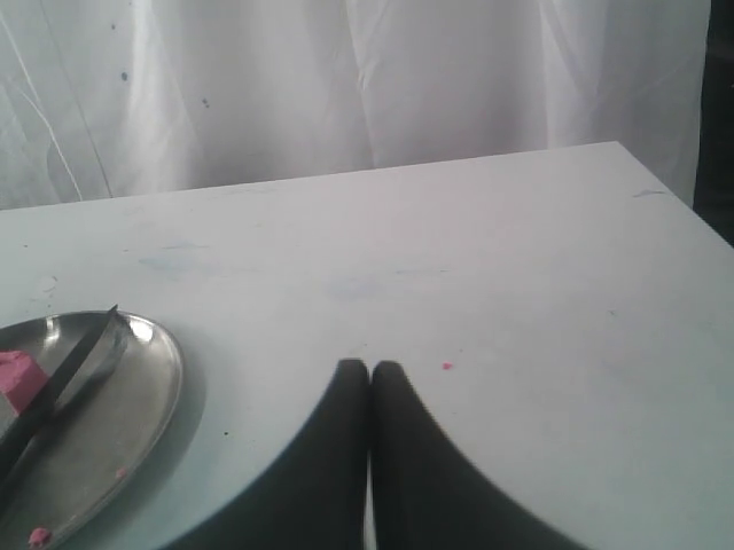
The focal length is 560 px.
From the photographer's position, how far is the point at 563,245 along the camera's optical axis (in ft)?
1.597

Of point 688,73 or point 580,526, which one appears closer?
point 580,526

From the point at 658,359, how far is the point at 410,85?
454 millimetres

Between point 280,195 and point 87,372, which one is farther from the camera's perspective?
point 280,195

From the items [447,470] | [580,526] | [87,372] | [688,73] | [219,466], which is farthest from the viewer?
[688,73]

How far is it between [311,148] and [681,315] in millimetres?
495

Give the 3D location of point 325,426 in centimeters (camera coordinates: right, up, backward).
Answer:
(-0.6, -2.7, -8.7)

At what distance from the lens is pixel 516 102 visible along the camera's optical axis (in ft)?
2.288

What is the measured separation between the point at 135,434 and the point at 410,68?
20.09 inches

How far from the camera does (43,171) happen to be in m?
0.786

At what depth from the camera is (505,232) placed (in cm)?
52.1

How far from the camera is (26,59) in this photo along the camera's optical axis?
705 millimetres

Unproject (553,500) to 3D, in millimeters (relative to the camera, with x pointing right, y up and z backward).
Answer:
(94, -126, -287)

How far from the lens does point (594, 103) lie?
68.8cm

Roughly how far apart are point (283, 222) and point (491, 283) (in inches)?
9.62

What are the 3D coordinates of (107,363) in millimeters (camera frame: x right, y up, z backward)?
(-195, -85, -429)

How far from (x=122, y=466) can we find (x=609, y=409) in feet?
0.953

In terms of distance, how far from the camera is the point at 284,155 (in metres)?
0.756

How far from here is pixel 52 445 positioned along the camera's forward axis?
0.366 metres

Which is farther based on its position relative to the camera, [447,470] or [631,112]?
[631,112]

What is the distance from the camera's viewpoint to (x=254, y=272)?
0.521 metres

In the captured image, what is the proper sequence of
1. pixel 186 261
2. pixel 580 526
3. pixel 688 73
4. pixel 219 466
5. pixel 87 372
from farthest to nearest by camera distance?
pixel 688 73 → pixel 186 261 → pixel 87 372 → pixel 219 466 → pixel 580 526

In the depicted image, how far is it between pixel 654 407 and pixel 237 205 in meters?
0.473
